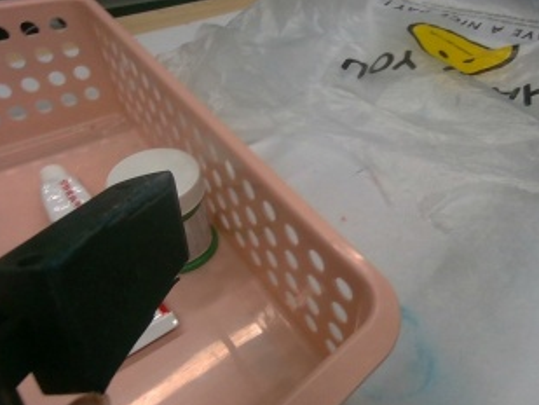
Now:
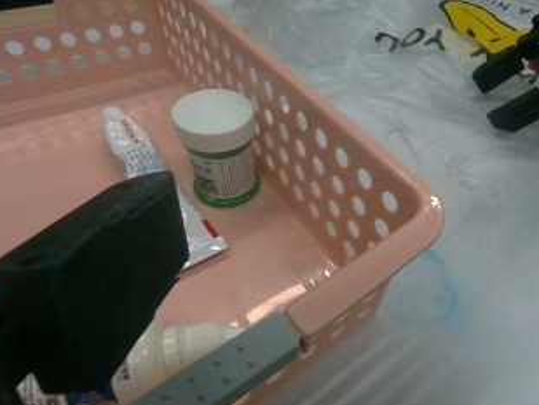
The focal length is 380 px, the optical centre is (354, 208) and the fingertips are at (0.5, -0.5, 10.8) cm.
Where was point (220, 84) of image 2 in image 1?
[169, 137]
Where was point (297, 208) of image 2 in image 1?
[256, 271]
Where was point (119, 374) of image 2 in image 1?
out of view
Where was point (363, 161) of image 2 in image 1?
[313, 243]
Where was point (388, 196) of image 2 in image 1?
[341, 283]
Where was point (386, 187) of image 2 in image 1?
[339, 274]
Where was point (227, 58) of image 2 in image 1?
[171, 114]
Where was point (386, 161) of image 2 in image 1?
[336, 247]
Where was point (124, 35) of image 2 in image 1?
[67, 82]
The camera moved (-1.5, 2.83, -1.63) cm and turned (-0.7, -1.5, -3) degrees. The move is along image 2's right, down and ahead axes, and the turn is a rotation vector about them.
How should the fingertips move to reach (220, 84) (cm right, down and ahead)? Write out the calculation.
Match in image 1: (169, 137)
Lens distortion: small
Without the rotation = (169, 137) rotated by (0.7, 1.5, 3) degrees = (185, 124)
Shift in y = 124 - 84 = 40 px
Pixels from centre = 124 - 208 = -84 px
Depth = (focal length × move down - pixels from centre × move ahead) / shift = (380 × 2.83 - (-84) × (-1.63)) / 40 = (1075.4 - 136.92) / 40 = 938.48 / 40 = 23.5 cm
Right of the camera = (x - centre x) × depth / focal length = (220 - 354) × 23.5 / 380 = -8.3 cm
Down from the camera = (y - centre y) × depth / focal length = (84 - 208) × 23.5 / 380 = -7.7 cm
From the fingertips = (right, down, depth) - fingertips = (-8.3, -7.7, 23.5) - (0.5, -0.5, 10.8) = (-8.8, -7.2, 12.7) cm
Would the fingertips close on that exact spot? no
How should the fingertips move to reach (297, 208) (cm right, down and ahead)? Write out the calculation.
Match in image 1: (256, 271)
Lens distortion: small
Without the rotation = (256, 271) rotated by (0.7, 1.5, 3) degrees = (264, 261)
Shift in y = 261 - 208 = 53 px
Pixels from centre = 261 - 208 = 53 px
Depth = (focal length × move down - pixels from centre × move ahead) / shift = (380 × 2.83 - 53 × (-1.63)) / 53 = (1075.4 - (-86.39)) / 53 = 1161.79 / 53 = 21.9 cm
Right of the camera = (x - centre x) × depth / focal length = (297 - 354) × 21.9 / 380 = -3.3 cm
Down from the camera = (y - centre y) × depth / focal length = (208 - 208) × 21.9 / 380 = 0.0 cm
From the fingertips = (right, down, depth) - fingertips = (-3.3, 0.0, 21.9) - (0.5, -0.5, 10.8) = (-3.8, 0.5, 11.1) cm
Would the fingertips close on that exact spot? no
